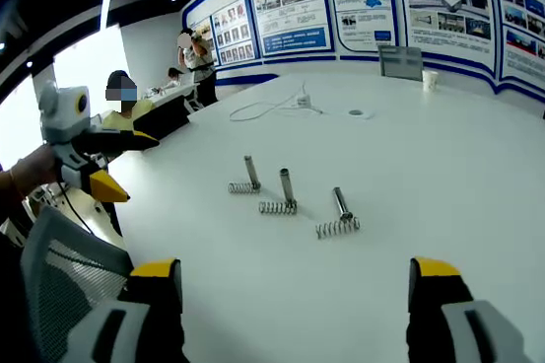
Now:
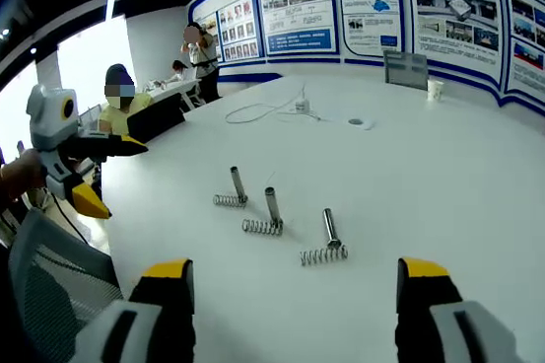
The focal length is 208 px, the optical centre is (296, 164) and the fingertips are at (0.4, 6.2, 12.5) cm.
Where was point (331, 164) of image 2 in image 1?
[336, 150]
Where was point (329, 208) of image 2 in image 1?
[338, 187]
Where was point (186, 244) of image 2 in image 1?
[203, 231]
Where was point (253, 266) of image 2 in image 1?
[271, 243]
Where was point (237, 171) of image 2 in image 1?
[250, 159]
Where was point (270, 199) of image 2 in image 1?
[285, 180]
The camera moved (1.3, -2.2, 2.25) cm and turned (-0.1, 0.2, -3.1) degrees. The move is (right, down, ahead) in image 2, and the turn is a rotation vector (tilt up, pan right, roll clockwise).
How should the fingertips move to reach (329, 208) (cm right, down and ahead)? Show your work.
Match in image 1: (338, 187)
Lens distortion: small
With the camera's turn undone = (338, 187) rotated by (0.1, -0.2, 3.1) degrees = (336, 189)
Parallax in y = 189 − 208 = -19 px
Pixels from centre = 189 − 164 = 25 px
Depth = (focal length × move down − pixels from centre × move ahead) / parallax = (208 × (-2.2) − 25 × 2.25) / (-19) = (-457.6 − 56.25) / (-19) = -513.85 / (-19) = 27.0 cm
Right of the camera ≈ 4.5 cm
Down from the camera ≈ 6.0 cm
From the fingertips = (right, down, depth) − fingertips = (4.5, 6.0, 27.0) − (0.4, 6.2, 12.5) = (4.1, -0.2, 14.5) cm
Would the fingertips close on that exact spot? no
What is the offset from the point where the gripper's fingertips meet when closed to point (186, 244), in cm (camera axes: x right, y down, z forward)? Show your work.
Match in image 1: (203, 231)
Lens distortion: too large to triangulate
Estimated depth ≈ 23.8 cm
Right of the camera ≈ -14.8 cm
Down from the camera ≈ 10.8 cm
From the fingertips = (right, down, depth) − fingertips = (-14.8, 10.8, 23.8) − (0.4, 6.2, 12.5) = (-15.2, 4.6, 11.3) cm
Would the fingertips close on that exact spot? no
